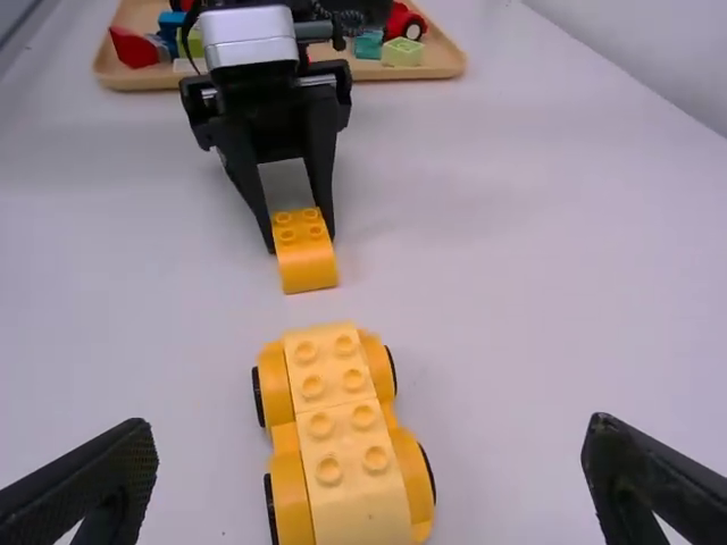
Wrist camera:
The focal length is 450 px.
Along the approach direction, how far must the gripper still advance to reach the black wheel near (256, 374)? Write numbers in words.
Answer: nine centimetres
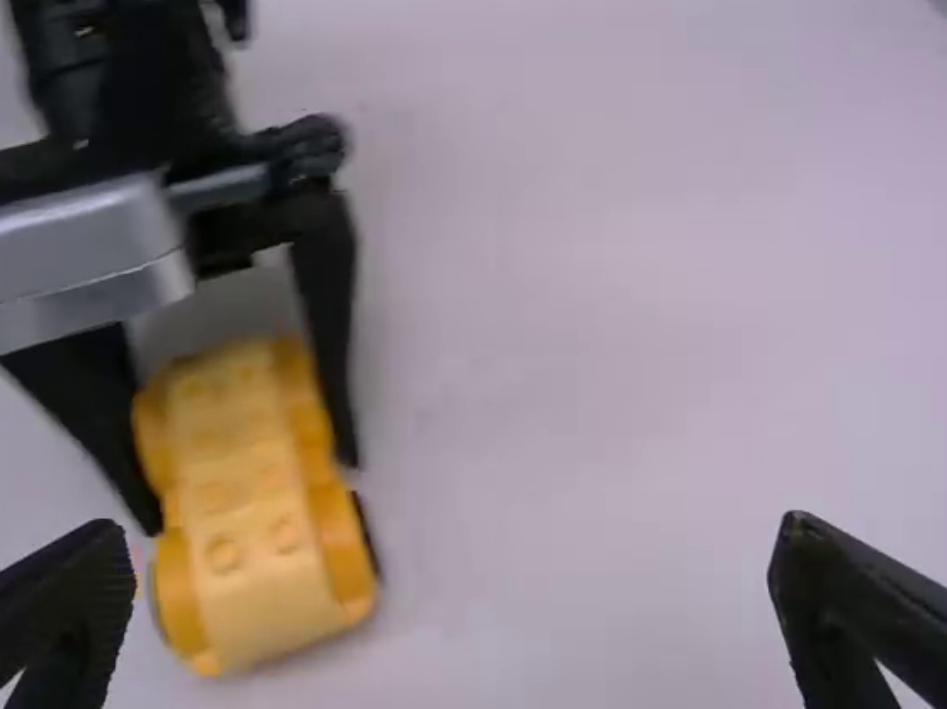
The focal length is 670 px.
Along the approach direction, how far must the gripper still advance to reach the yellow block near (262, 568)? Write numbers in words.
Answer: six centimetres
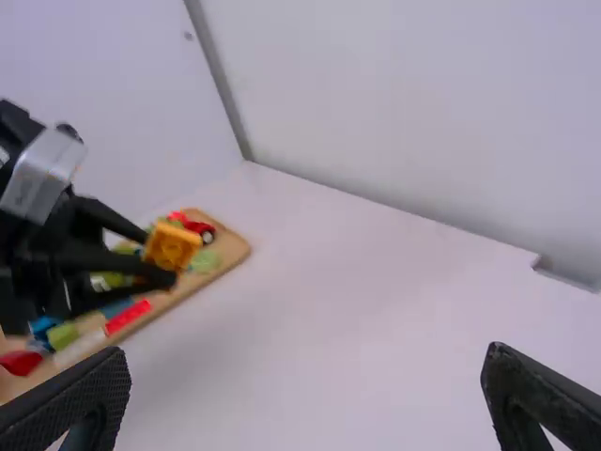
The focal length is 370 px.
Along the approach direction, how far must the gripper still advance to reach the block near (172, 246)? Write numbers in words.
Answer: fifteen centimetres
